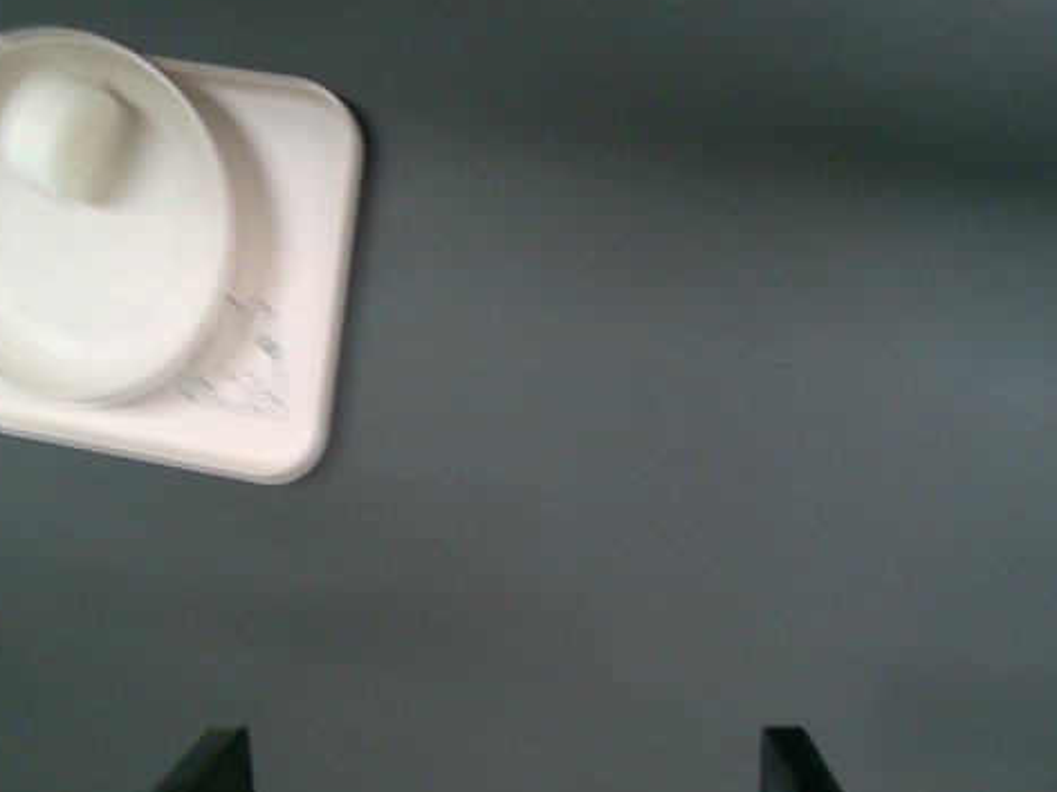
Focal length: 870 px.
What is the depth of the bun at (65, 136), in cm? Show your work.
Physical size ≈ 6.6 cm
Opposite edges: (44, 190), (87, 81)
Size in the image = √((87 - 44)² + (190 - 81)²) = 117 px
Distance = focal length · physical size / size in the image = 870 · 6.6 / 117 = 49.1 cm
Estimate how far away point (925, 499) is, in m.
0.47
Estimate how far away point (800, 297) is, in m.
0.47
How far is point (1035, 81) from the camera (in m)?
0.44
